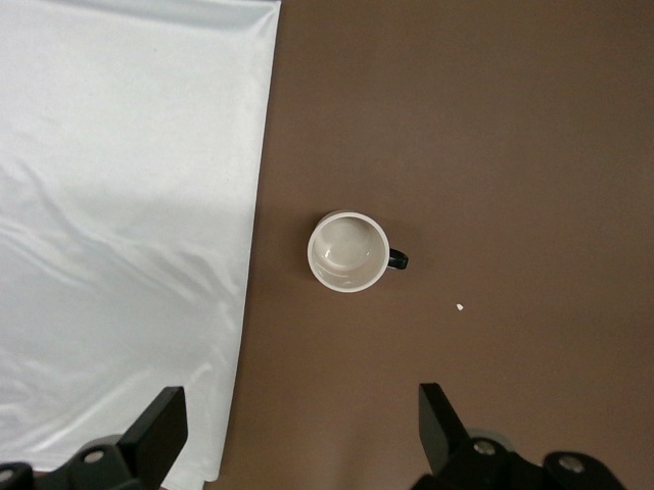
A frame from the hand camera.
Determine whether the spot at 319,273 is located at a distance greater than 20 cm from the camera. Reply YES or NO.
YES

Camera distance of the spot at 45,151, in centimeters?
51.1 cm

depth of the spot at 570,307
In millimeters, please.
562 mm

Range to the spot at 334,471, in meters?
0.606 m

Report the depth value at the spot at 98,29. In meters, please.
0.485 m

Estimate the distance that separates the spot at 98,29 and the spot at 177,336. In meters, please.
0.410 m

